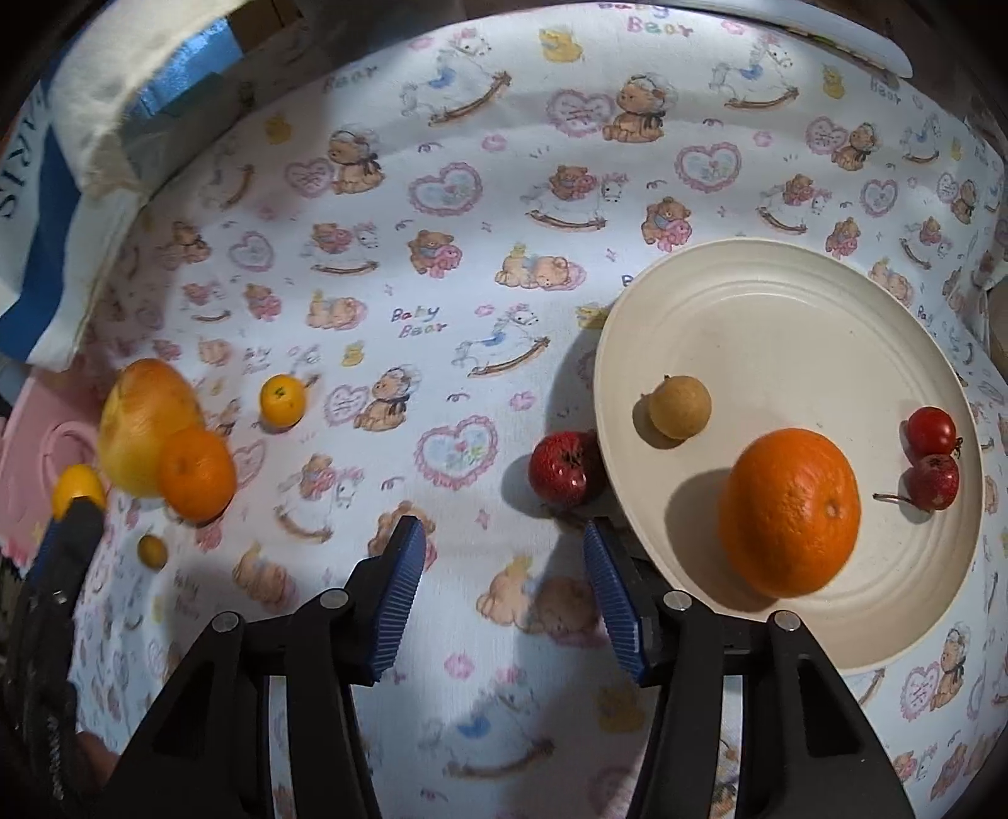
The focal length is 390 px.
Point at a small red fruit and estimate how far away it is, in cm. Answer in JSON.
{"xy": [561, 467], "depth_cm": 12.4}
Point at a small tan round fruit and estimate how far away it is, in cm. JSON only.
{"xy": [681, 407], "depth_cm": 12.2}
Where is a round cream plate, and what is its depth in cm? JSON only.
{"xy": [788, 303], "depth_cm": 14.9}
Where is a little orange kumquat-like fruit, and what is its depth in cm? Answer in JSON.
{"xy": [282, 399], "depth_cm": 17.4}
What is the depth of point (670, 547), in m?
0.109
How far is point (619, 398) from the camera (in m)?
0.134
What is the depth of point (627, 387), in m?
0.139
